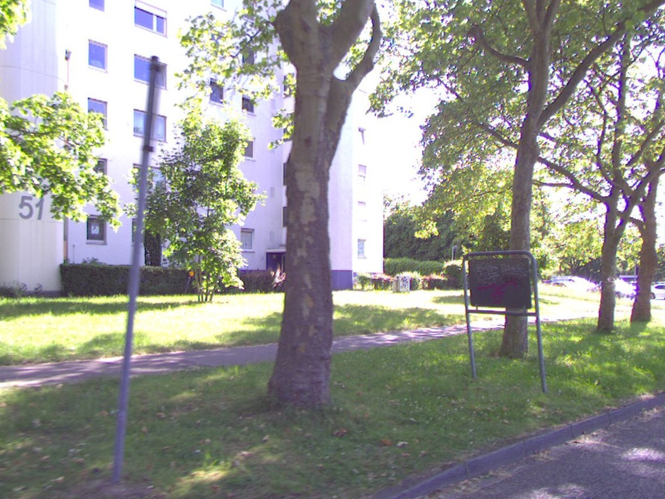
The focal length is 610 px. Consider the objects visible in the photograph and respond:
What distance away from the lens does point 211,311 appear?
17495 millimetres

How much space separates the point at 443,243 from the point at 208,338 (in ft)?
173

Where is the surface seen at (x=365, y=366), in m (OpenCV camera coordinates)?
(0.46, 1.67, 9.14)

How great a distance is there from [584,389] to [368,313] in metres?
12.5

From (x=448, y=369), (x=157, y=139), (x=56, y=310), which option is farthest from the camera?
(x=56, y=310)

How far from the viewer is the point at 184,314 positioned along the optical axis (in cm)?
1643

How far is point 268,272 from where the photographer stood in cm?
3118

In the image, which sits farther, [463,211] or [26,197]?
[463,211]

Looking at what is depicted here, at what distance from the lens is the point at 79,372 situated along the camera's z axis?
7891mm

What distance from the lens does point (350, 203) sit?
38.9 m

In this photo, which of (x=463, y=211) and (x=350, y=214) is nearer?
(x=463, y=211)

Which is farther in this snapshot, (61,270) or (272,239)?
(272,239)

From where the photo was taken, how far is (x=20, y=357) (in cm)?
865

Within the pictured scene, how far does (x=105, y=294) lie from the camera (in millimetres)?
19679

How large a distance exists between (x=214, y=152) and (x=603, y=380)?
16.0m

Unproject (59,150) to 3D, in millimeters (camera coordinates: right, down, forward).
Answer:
(-6715, -2377, 14406)

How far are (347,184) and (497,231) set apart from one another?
9.23 metres

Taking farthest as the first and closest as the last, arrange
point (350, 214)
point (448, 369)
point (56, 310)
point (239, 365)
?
point (350, 214), point (56, 310), point (448, 369), point (239, 365)

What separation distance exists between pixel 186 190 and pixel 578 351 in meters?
12.9

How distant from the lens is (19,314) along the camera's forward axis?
1315 cm

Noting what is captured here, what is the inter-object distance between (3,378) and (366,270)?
41225mm

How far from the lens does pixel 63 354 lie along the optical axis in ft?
30.1

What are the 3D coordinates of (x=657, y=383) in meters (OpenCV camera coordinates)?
(4.24, 1.72, 8.69)
